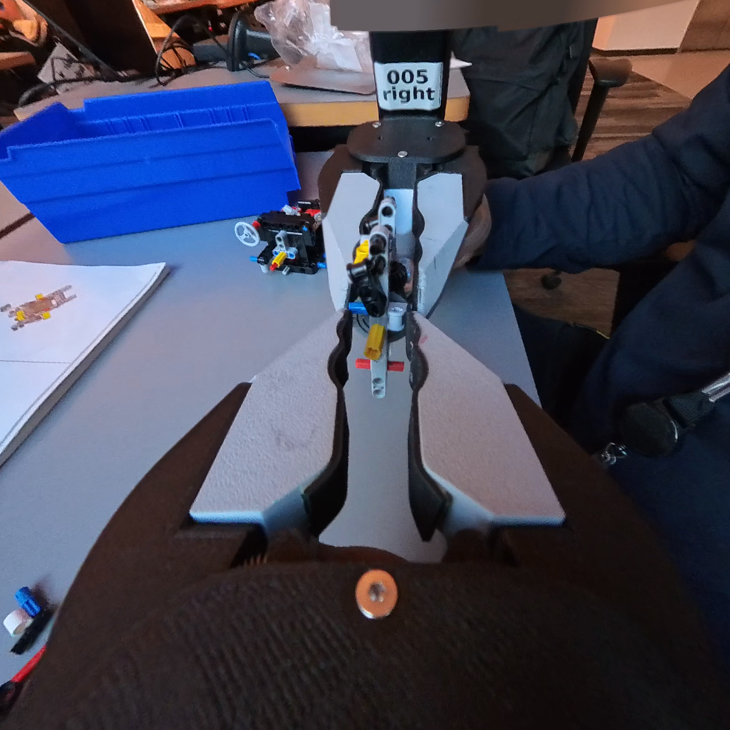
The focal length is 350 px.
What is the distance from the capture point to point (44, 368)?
275 mm

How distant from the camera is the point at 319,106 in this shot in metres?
0.525

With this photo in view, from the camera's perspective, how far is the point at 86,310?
12.62 inches

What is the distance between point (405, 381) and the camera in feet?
0.810

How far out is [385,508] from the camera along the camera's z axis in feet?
0.632

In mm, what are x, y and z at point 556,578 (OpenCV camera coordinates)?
(30, 33, 55)

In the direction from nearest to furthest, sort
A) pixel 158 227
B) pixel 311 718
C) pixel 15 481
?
pixel 311 718, pixel 15 481, pixel 158 227

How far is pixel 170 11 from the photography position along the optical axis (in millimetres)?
2493

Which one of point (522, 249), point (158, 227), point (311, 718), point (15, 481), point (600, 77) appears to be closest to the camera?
point (311, 718)

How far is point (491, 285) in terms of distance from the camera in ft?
1.018

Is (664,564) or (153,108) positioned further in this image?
(153,108)

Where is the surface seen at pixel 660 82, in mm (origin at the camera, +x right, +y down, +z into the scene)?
(2894, -2761, 3178)

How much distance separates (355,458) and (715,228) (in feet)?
0.876

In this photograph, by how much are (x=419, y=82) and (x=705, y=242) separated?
21.3 cm

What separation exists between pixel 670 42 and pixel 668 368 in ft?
20.184

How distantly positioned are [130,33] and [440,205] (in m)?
0.933

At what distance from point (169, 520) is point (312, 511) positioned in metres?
0.025

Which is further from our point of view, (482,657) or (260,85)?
(260,85)

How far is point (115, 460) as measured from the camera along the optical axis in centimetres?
22.5

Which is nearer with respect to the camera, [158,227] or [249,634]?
[249,634]

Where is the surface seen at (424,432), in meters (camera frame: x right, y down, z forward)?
(0.014, 0.015, 0.080)

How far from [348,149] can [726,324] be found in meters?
0.240

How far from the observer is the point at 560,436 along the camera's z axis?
0.078m
